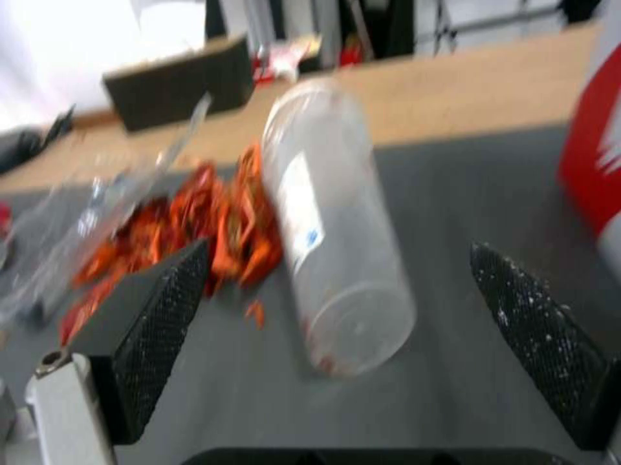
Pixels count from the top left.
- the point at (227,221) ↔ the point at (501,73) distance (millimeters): 398
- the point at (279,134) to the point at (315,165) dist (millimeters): 40
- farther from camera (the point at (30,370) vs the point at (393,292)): point at (30,370)
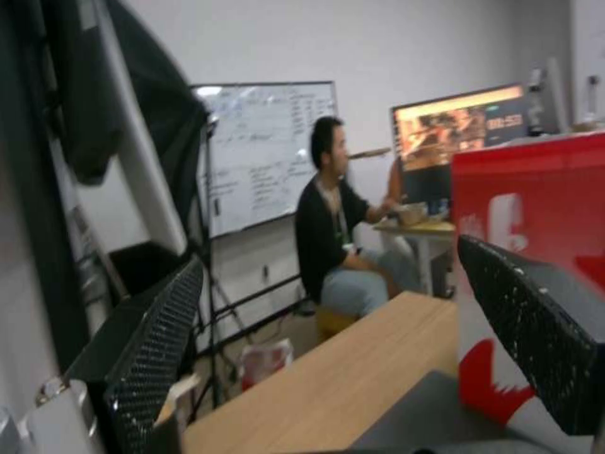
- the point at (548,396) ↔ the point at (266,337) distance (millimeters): 2722
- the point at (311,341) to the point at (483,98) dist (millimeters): 1724
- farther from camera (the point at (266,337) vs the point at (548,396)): point at (266,337)
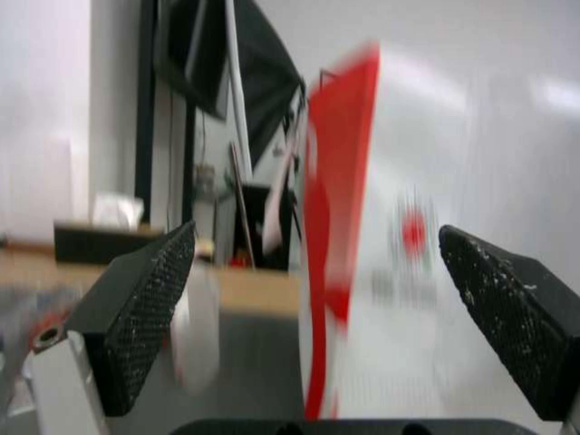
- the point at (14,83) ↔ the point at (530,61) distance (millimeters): 3369
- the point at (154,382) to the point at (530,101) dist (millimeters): 455
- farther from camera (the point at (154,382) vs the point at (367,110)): point at (154,382)
